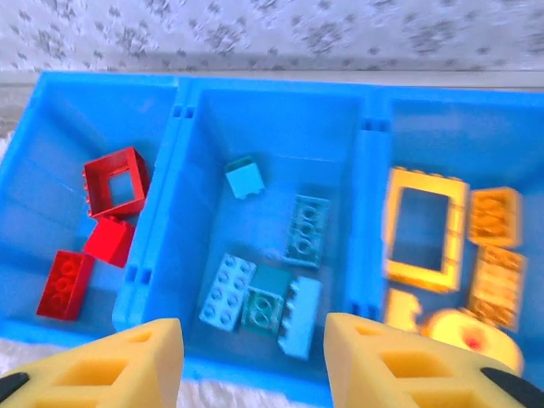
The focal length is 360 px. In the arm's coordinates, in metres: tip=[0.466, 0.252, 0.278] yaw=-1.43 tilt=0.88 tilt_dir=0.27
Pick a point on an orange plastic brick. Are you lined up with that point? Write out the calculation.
Orange plastic brick: at (495, 209)
Where the gripper would land, going straight down: (296, 351)
Error right in the image ≈ 0.181 m
Error up in the image ≈ 0.111 m
Image right, in the arm's axes = (cos(yaw), sin(yaw)) = (cos(-1.43), sin(-1.43)) = (0.140, -0.990)
Image up, in the arm's axes = (-sin(yaw), cos(yaw)) = (0.990, 0.140)
Move = error right × image right + error up × image up = 0.181 × (0.140, -0.990) + 0.111 × (0.990, 0.140) = (0.135, -0.164) m
Goal = tip + move = (0.466, 0.252) + (0.135, -0.164) = (0.601, 0.088) m
Distance to move = √(0.135² + (-0.164)²) = 0.212 m
Lined up (within 0.02 m)? 0.212 ≥ 0.02, so no
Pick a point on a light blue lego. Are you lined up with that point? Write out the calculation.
Light blue lego: at (243, 174)
Where the gripper would land, going straight down: (296, 351)
Error right in the image ≈ -0.040 m
Error up in the image ≈ 0.164 m
Image right, in the arm's axes = (cos(yaw), sin(yaw)) = (cos(-1.43), sin(-1.43)) = (0.140, -0.990)
Image up, in the arm's axes = (-sin(yaw), cos(yaw)) = (0.990, 0.140)
Move = error right × image right + error up × image up = -0.040 × (0.140, -0.990) + 0.164 × (0.990, 0.140) = (0.157, 0.063) m
Goal = tip + move = (0.466, 0.252) + (0.157, 0.063) = (0.623, 0.315) m
Distance to move = √(0.157² + 0.063²) = 0.169 m
Lined up (within 0.02 m)? 0.169 ≥ 0.02, so no
